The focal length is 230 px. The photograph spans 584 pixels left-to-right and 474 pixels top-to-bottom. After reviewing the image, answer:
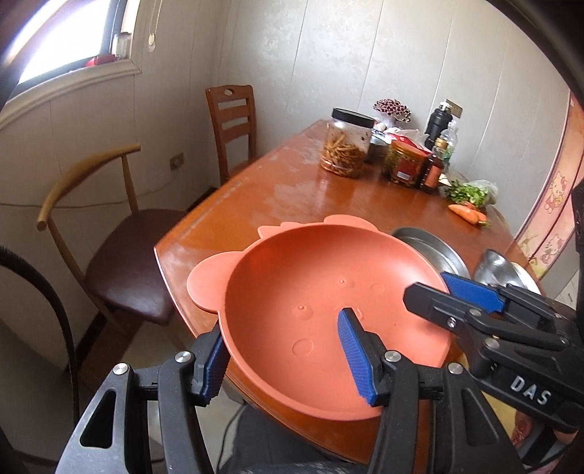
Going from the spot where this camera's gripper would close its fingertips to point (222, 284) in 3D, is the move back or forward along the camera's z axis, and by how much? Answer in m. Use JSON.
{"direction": "back", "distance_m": 0.022}

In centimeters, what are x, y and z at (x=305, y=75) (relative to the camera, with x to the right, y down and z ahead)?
(8.7, -99.0, 94.6)

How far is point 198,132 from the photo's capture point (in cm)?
113.1

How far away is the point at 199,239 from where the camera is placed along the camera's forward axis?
0.246 meters

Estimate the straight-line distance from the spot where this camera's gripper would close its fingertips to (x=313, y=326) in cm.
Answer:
1.7

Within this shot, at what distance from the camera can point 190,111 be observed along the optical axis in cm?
97.4

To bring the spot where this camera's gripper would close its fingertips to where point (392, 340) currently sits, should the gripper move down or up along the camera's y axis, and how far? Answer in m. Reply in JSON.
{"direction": "down", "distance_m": 0.021}

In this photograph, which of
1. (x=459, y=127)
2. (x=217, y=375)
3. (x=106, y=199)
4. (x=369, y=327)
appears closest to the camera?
(x=217, y=375)

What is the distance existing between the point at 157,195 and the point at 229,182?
2.913 ft

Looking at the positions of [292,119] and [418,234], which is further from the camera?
[292,119]

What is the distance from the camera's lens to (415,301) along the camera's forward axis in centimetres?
11.5

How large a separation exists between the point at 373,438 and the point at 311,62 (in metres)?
1.413

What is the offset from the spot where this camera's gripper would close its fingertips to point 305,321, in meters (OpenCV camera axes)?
(0.010, 0.006, 0.002)

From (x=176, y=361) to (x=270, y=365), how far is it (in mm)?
44

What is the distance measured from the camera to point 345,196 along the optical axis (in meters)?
0.381

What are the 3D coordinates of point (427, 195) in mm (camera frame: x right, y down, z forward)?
(354, -151, 485)

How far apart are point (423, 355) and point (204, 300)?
0.128 m

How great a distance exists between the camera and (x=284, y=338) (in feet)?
0.387

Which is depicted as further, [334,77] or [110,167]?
[334,77]

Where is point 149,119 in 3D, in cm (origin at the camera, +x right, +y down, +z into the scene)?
(-62.7, -60.4, 72.1)

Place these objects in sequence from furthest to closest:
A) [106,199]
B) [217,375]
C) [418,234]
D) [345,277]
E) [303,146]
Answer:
[106,199] → [303,146] → [418,234] → [345,277] → [217,375]

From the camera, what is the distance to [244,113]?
3.529 feet

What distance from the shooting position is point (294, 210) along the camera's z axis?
321 mm

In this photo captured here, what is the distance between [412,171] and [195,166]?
123.9cm

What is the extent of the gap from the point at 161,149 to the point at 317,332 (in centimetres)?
116.0

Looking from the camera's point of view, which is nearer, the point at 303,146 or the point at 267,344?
the point at 267,344

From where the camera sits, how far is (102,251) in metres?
0.573
